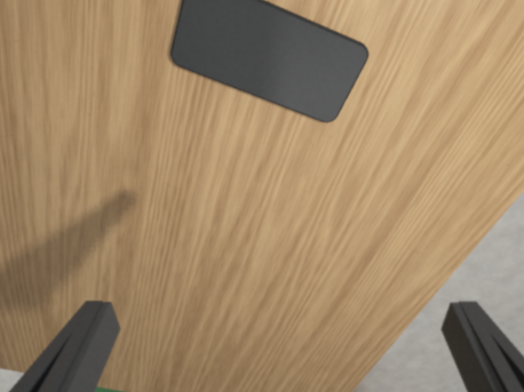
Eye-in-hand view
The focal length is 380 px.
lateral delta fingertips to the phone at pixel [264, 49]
left 1.2 centimetres
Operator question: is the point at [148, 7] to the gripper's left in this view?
yes
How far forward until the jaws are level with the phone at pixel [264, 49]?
26.0 centimetres
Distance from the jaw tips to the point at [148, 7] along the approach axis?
27.0 centimetres
